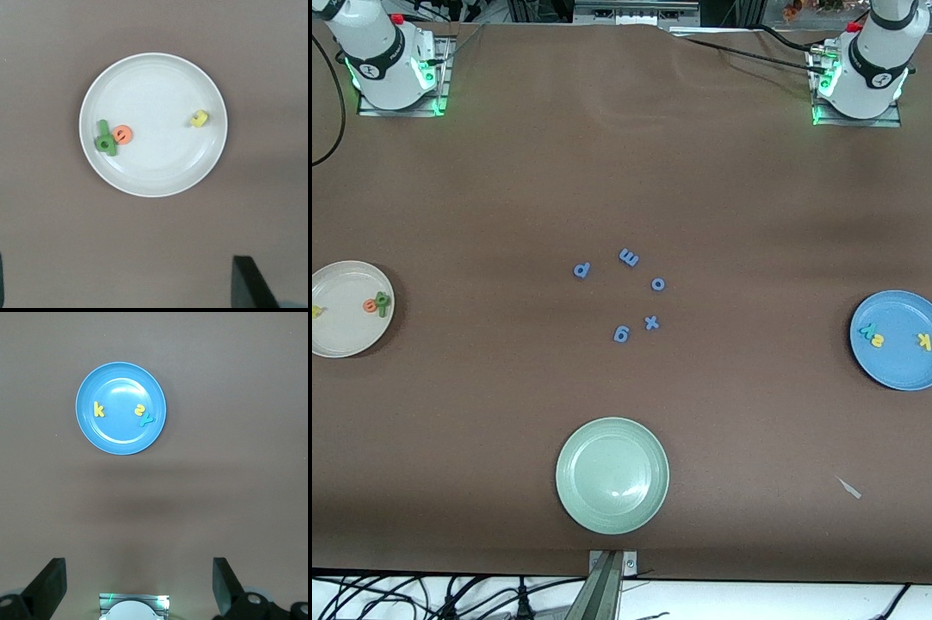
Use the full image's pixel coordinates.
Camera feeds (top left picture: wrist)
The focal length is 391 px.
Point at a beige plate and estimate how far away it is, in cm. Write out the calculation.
Location: (154, 170)
Edge pixels: (79, 125), (228, 125)
Size in pixels = 228 - 79 = 149 px
Real size ≈ 19.9 cm
Depth = focal length × real size / size in pixels = 391 × 19.9 / 149 = 52.2 cm
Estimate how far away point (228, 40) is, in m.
0.522
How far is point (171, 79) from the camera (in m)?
0.527
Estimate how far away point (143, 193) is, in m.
0.546
